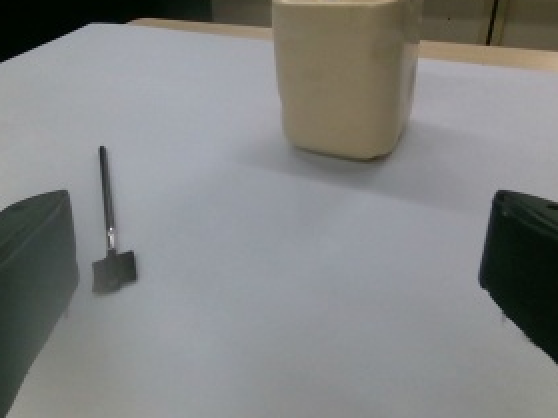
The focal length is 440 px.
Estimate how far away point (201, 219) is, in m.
0.28
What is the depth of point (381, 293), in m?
0.21
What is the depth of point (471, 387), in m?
0.17
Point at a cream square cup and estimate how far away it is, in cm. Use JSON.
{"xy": [347, 39], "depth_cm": 25.0}
